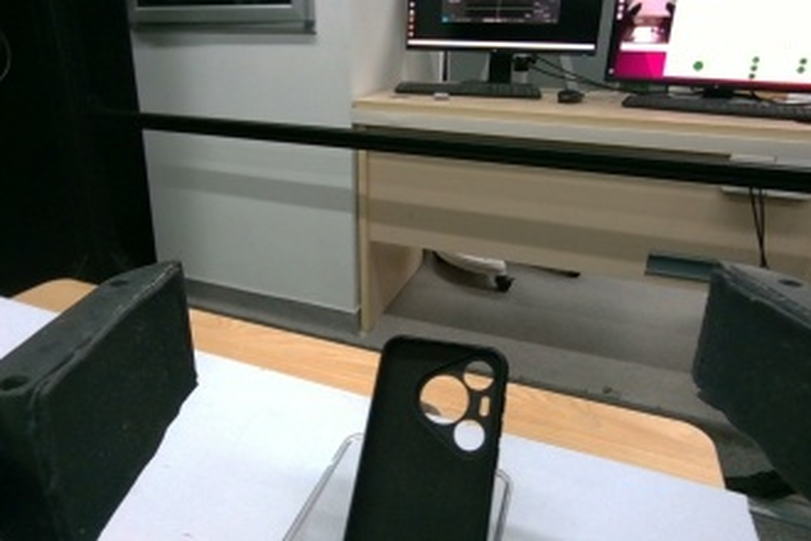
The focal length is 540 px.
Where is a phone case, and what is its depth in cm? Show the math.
Position in the image: (423, 456)
Edge pixels: (364, 436), (497, 455)
Size in pixels = √((497 - 364)² + (455 - 436)²) = 134 px
Physical size ≈ 7.8 cm
Distance from the camera = focal length · physical size / size in pixels = 540 · 7.8 / 134 = 31.4 cm
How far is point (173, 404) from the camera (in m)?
0.085
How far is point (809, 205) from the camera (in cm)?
117.6
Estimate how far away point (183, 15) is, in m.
1.539
